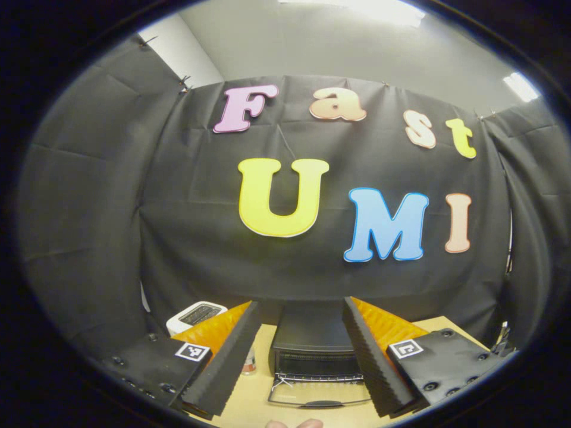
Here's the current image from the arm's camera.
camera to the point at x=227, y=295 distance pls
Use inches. 29 inches.
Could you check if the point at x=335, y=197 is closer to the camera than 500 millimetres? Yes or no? No.
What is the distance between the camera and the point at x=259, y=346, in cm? 55 centimetres.
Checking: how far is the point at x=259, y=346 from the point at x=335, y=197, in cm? 71 centimetres.
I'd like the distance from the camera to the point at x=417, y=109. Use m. 0.64 metres.
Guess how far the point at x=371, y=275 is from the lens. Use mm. 665 millimetres.
